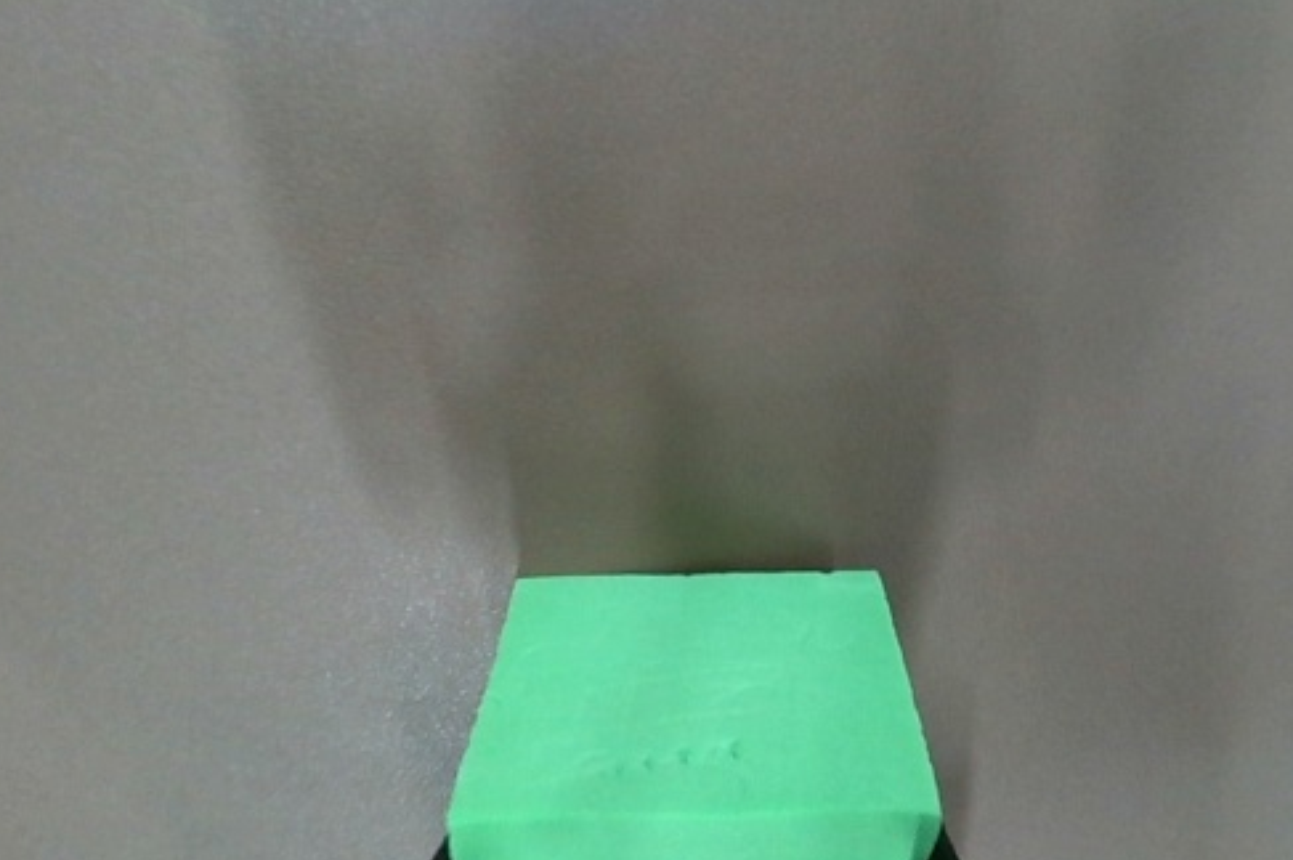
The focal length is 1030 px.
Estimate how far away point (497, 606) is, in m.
0.17
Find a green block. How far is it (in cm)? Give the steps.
Pixel: (696, 810)
Edge pixels: (450, 830), (938, 830)
Span in the image = 938 - 450 = 488 px
Actual span: about 5.7 cm
Distance = focal length * actual span / span in the image = 1030 * 5.7 / 488 = 12.0 cm
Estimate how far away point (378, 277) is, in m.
0.15
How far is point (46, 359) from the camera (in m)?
0.15
